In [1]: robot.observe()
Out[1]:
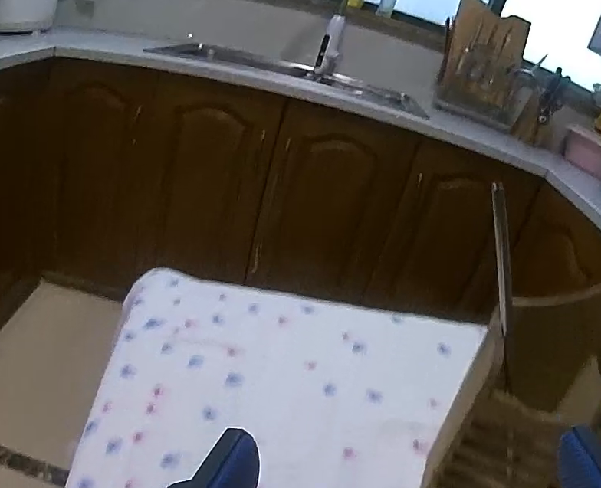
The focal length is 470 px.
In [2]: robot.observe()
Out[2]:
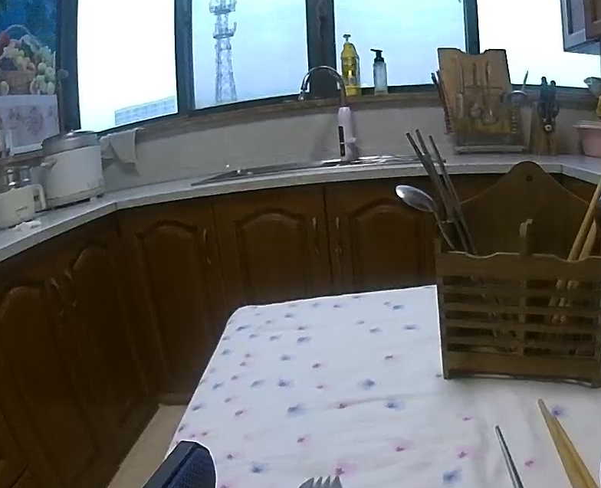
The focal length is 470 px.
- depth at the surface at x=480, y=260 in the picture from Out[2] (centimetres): 35.5
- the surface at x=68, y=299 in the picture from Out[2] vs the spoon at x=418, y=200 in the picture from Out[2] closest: spoon at x=418, y=200 in the picture from Out[2]
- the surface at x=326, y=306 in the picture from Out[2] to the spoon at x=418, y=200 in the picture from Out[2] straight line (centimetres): 26.4
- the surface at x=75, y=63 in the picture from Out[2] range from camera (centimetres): 213.0
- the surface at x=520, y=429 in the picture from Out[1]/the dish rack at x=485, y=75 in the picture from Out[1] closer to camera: surface at x=520, y=429 in the picture from Out[1]
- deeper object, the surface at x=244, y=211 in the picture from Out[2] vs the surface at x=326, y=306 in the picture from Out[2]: surface at x=244, y=211 in the picture from Out[2]
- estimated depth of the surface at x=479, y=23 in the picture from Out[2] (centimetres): 182.8
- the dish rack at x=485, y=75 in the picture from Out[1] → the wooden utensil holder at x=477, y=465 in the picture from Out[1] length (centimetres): 144.3
